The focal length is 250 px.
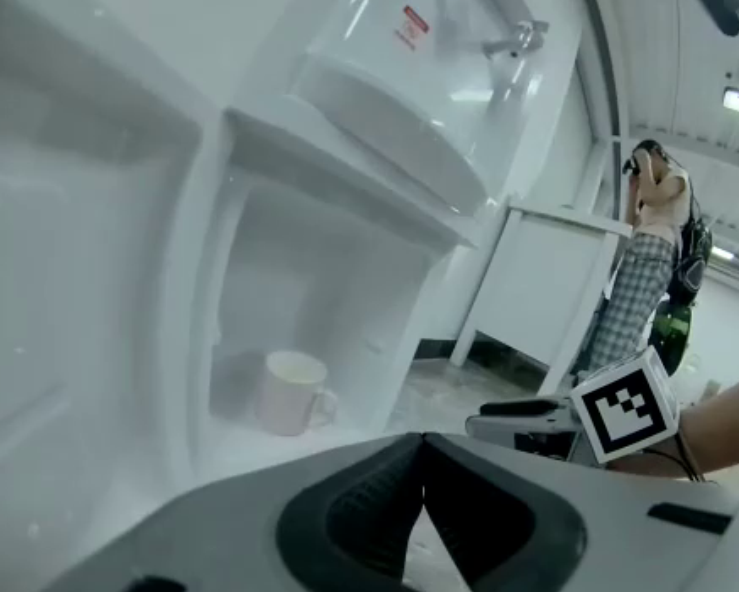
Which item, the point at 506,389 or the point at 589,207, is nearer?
the point at 506,389

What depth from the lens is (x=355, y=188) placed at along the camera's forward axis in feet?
0.728

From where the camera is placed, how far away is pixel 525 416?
214mm

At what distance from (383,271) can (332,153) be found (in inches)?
8.94

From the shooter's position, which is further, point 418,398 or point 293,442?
point 418,398

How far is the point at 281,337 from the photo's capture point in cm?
41.3

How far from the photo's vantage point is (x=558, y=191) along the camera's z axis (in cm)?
171.3

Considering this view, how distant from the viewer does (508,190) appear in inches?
37.97

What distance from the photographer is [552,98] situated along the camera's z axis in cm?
94.8

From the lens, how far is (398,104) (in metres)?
0.151

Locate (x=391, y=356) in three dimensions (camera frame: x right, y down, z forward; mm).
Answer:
(30, 85, 355)

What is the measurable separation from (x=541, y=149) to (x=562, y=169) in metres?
0.955

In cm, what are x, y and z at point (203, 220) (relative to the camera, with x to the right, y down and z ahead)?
(-10.9, -4.9, 15.6)

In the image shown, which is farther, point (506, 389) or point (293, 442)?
point (506, 389)

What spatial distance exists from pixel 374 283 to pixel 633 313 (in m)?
1.243

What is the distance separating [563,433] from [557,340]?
2.786 feet

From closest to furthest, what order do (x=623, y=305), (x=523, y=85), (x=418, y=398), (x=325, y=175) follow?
(x=325, y=175), (x=523, y=85), (x=418, y=398), (x=623, y=305)

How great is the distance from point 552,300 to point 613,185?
3879 millimetres

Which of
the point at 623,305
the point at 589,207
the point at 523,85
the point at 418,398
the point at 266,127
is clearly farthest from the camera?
the point at 589,207

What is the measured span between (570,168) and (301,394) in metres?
2.717

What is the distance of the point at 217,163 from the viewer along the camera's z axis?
145mm

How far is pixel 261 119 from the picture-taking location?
0.140 m

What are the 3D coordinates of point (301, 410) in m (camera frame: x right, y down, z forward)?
(-0.094, 0.150, 0.325)
